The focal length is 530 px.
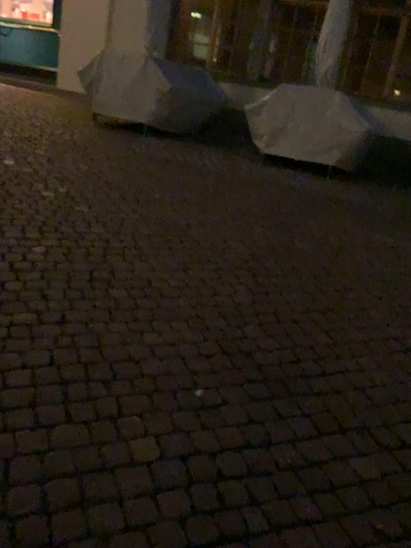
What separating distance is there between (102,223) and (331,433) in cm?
219

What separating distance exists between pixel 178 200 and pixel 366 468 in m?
2.91

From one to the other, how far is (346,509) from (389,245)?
114 inches

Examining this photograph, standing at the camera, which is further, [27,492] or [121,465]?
[121,465]

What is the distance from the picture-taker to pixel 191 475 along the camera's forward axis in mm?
1670

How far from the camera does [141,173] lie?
15.6 ft

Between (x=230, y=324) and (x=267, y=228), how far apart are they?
165 cm

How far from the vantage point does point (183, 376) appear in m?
2.14

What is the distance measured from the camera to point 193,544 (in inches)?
56.7

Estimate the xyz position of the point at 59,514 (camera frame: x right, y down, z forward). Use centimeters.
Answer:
(-40, 66, 145)

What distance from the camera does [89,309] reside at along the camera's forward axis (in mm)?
2500

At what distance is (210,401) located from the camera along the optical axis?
204cm

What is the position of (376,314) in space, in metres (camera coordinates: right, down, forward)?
(0.95, 0.23, 2.95)

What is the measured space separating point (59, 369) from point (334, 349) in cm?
127

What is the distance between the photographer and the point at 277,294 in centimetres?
296

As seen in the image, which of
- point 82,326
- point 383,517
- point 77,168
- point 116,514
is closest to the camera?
point 116,514

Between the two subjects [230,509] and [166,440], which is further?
[166,440]

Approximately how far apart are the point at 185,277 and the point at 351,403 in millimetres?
1212

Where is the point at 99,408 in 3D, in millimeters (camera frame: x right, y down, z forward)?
(-379, 481, 1892)

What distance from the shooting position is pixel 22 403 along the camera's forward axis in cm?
184

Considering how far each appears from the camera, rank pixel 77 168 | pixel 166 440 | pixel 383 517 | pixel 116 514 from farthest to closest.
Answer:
pixel 77 168
pixel 166 440
pixel 383 517
pixel 116 514

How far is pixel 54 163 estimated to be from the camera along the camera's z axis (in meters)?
4.49
